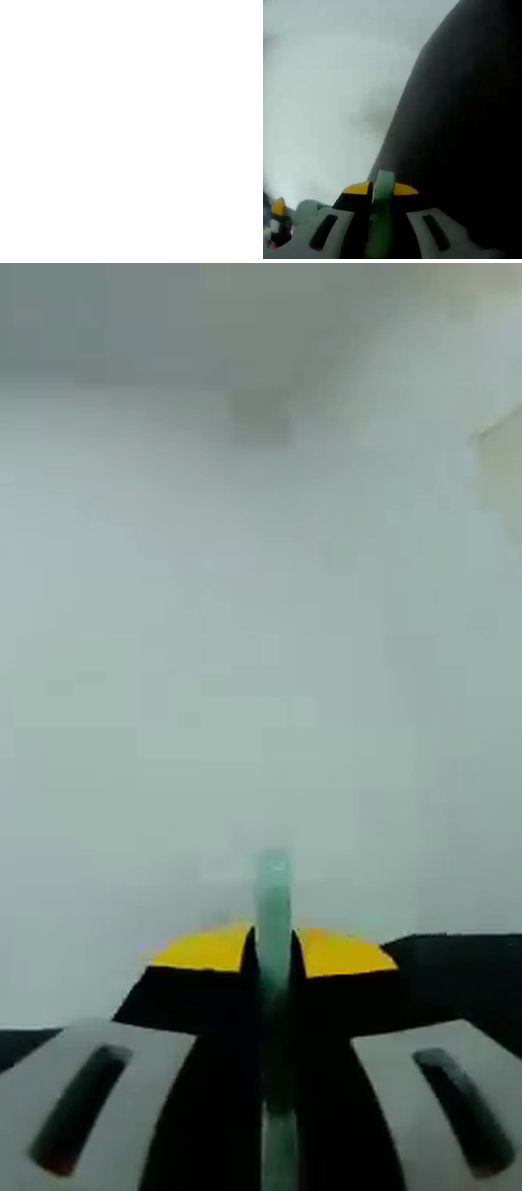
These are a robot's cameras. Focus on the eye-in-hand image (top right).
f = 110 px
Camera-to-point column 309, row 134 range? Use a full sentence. Seen from the camera, point column 309, row 134 lies at a depth of 0.648 m.
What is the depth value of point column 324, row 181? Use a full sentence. The camera is separated from point column 324, row 181 by 0.784 m.
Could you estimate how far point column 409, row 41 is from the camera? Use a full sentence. Point column 409, row 41 has a depth from the camera of 0.426 m.
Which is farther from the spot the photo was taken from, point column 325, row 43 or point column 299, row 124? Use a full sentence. Between point column 325, row 43 and point column 299, row 124, the object deeper in the scene is point column 299, row 124.
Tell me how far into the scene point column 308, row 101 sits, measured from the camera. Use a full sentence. The depth of point column 308, row 101 is 0.578 m.
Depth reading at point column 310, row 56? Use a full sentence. The estimated depth of point column 310, row 56 from the camera is 0.483 m.
